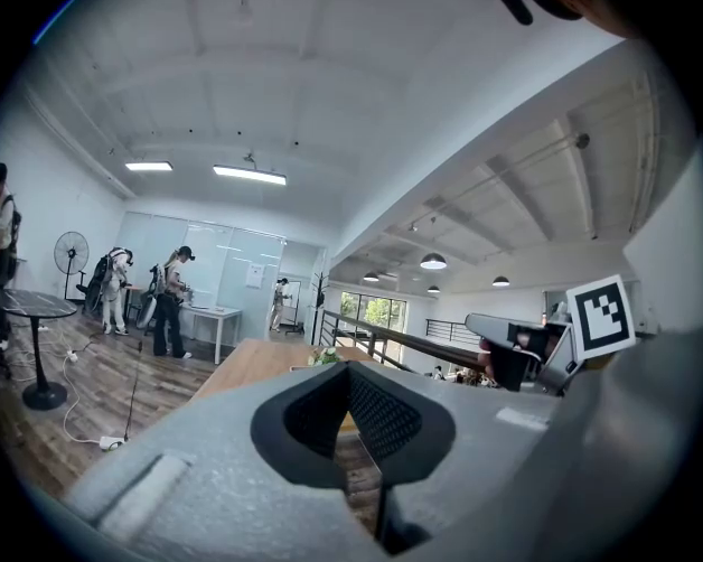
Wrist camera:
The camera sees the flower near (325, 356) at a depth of 0.7 m.
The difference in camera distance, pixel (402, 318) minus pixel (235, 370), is 7.2 m.
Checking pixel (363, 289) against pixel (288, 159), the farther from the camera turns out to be pixel (363, 289).
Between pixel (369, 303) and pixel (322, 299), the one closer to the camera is pixel (322, 299).
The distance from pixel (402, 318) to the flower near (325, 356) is 7.8 m.
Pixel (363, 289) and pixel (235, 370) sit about 6.3 m from each other.
